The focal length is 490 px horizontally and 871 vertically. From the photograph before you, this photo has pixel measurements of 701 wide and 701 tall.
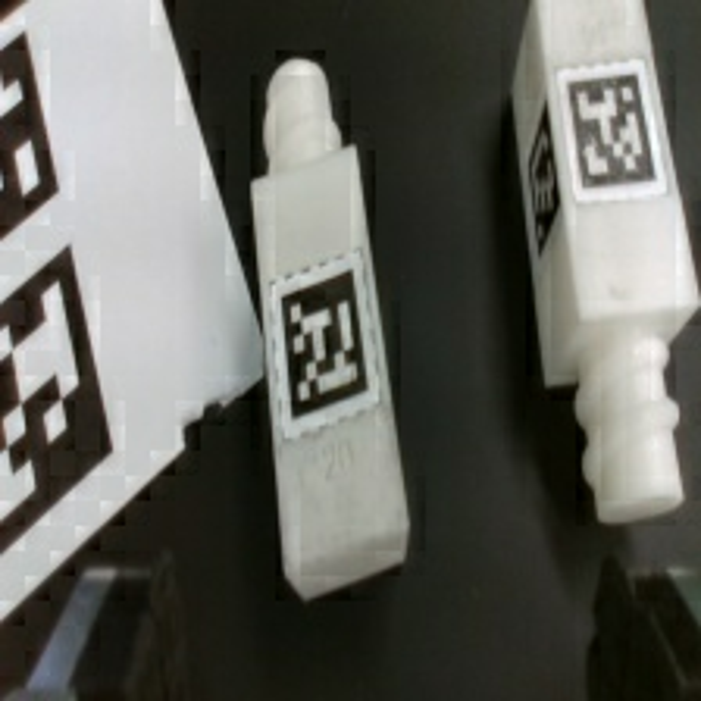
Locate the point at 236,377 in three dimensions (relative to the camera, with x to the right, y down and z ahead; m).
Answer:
(-0.038, 0.006, 0.157)

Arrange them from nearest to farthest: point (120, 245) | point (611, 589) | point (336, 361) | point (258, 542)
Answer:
point (611, 589) → point (336, 361) → point (258, 542) → point (120, 245)

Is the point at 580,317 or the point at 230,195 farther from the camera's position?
the point at 230,195

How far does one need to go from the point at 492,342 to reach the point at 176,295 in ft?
0.339

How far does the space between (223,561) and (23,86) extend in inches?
5.15

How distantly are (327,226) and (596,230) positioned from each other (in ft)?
0.233

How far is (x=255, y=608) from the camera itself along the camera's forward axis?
5.60 inches

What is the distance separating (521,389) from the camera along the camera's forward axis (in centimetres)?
15.2

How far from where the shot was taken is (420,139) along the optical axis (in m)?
0.173

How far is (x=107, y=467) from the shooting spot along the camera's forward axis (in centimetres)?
15.3

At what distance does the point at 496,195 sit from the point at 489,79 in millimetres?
27

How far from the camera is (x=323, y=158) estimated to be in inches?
5.42

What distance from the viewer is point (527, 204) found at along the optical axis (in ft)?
0.535

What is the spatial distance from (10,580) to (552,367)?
164mm

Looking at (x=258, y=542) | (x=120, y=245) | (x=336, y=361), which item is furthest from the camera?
(x=120, y=245)

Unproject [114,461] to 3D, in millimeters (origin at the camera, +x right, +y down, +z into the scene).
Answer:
(-74, 20, 153)

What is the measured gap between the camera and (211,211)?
170 mm

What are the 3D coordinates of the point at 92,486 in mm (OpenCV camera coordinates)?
(-80, 24, 152)

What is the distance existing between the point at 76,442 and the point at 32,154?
0.221ft

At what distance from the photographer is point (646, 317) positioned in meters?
0.126

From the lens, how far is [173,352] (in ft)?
0.524

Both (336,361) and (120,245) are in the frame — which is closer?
(336,361)
